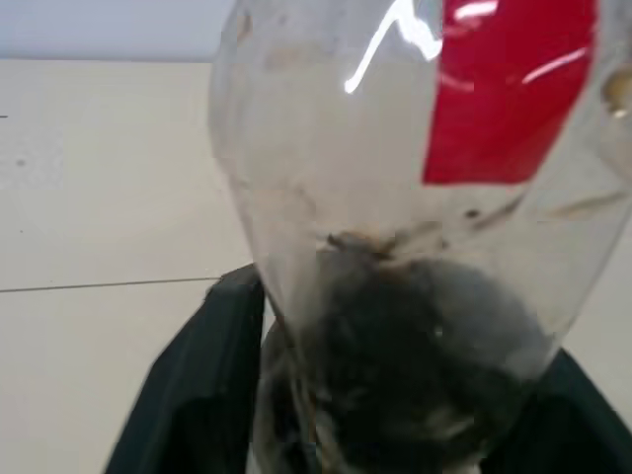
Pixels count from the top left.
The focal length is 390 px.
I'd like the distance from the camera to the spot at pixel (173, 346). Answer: About 6.8 cm from the camera.
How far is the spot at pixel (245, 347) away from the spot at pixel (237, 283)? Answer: Just about 1.4 cm.
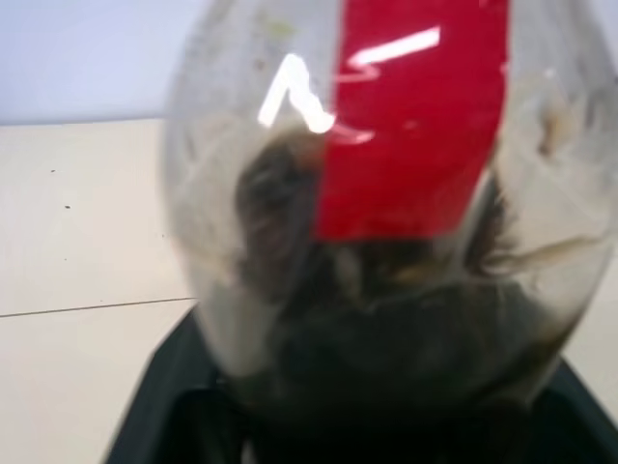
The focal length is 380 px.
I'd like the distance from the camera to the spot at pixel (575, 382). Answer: About 7.2 cm from the camera.
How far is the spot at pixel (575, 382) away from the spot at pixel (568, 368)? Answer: Just about 0.4 cm.
